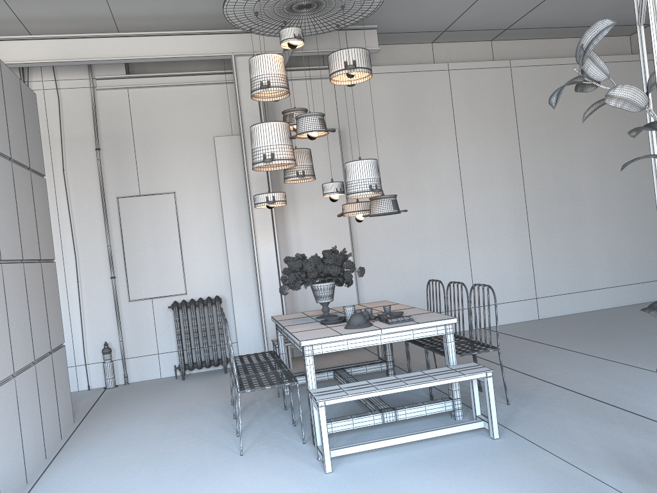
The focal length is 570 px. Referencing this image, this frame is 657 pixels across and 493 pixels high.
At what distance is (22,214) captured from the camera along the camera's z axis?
15.4ft

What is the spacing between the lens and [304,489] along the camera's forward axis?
346 cm

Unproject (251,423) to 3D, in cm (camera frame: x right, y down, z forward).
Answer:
(-67, 153, 492)

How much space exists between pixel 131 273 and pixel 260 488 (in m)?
4.37

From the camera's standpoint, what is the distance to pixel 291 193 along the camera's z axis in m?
7.52

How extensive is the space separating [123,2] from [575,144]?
6.56 m

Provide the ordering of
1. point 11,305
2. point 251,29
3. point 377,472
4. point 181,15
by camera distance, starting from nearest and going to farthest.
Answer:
point 377,472 < point 11,305 < point 251,29 < point 181,15

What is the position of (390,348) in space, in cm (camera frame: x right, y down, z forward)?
(65, 107, 600)

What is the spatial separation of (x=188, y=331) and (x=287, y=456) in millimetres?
3349

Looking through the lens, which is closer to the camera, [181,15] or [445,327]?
[445,327]

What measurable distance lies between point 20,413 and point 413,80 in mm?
6353

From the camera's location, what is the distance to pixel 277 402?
5491 millimetres

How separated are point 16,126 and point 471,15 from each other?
5.83 meters

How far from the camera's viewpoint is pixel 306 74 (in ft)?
25.4

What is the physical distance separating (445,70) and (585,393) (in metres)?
5.14

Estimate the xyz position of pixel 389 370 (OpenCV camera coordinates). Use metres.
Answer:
(0.65, 1.30, 5.99)

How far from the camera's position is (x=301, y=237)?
754 cm

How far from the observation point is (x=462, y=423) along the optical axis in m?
4.02

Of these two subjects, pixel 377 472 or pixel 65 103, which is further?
pixel 65 103

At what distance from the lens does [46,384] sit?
4822 mm

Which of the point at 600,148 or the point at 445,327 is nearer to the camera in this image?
the point at 445,327

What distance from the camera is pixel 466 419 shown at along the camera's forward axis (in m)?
4.40

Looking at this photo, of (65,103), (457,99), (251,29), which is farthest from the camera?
(457,99)
